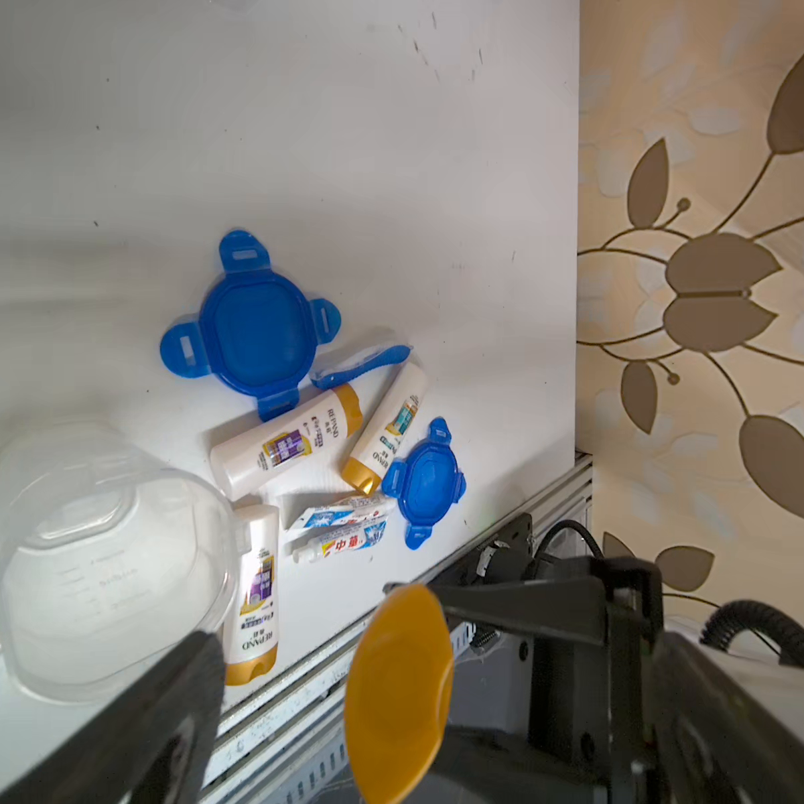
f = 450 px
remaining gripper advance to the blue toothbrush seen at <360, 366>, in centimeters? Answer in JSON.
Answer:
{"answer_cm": 29.3}
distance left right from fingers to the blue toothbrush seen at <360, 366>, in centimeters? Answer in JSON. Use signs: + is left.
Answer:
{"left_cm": 6.5}
